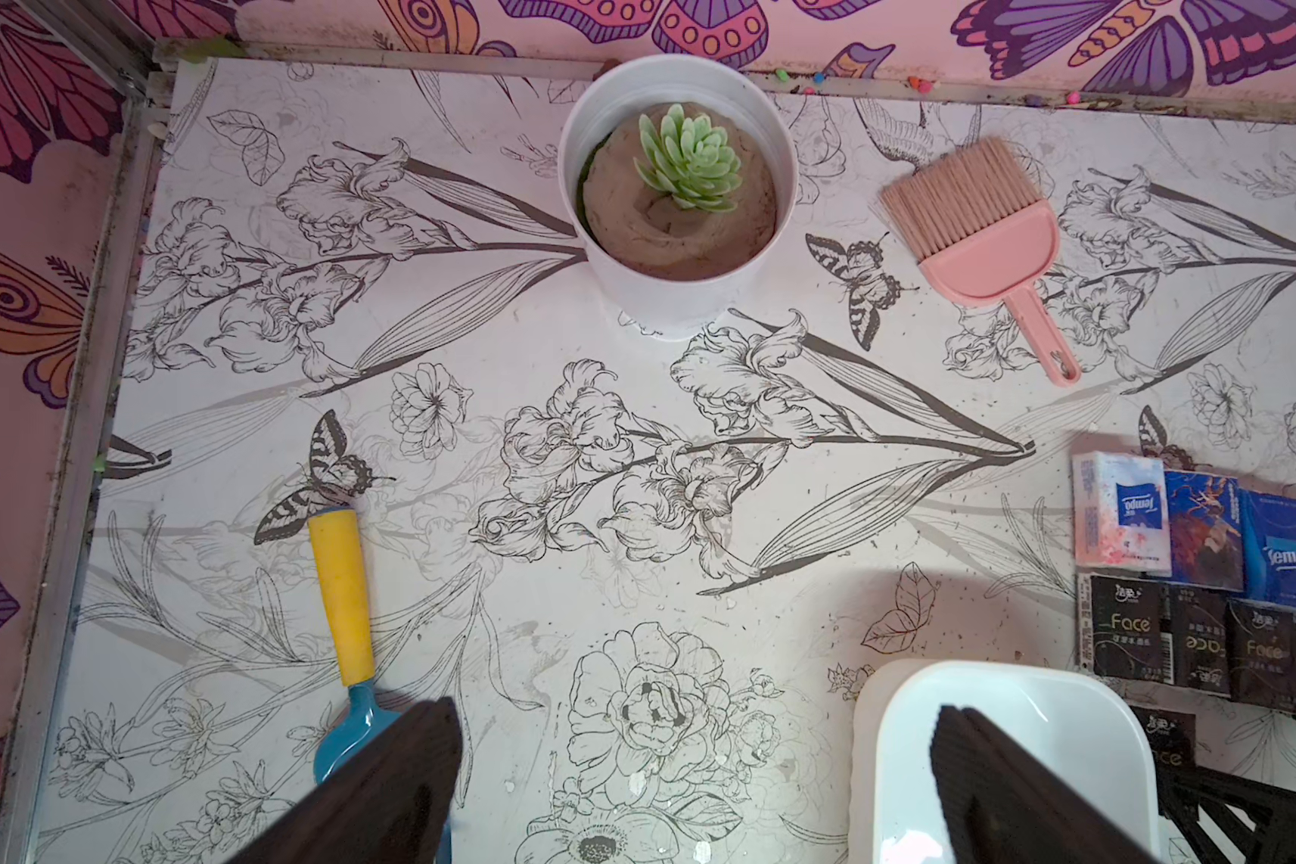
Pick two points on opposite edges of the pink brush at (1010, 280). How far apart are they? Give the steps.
True span ~ 19.6 cm
Edge pixels: (941, 158), (1068, 384)
Apparent span = sqrt((1068 - 941)**2 + (384 - 158)**2) = 259 px
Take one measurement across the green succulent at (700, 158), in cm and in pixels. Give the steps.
True span ~ 5.2 cm
Edge pixels: (644, 151), (740, 164)
Apparent span = sqrt((740 - 644)**2 + (164 - 151)**2) = 97 px
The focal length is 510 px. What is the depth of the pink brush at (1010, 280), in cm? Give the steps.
Distance = focal length * true span / apparent span = 510 * 19.6 / 259 = 38.6 cm
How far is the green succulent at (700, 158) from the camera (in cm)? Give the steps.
Distance = focal length * true span / apparent span = 510 * 5.2 / 97 = 27.3 cm
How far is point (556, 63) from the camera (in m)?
0.421
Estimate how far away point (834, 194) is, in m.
0.407
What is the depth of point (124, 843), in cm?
29.9
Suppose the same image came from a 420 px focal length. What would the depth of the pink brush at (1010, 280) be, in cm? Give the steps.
Distance = focal length * true span / apparent span = 420 * 19.6 / 259 = 31.8 cm
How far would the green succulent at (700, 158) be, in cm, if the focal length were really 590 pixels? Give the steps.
Distance = focal length * true span / apparent span = 590 * 5.2 / 97 = 31.6 cm
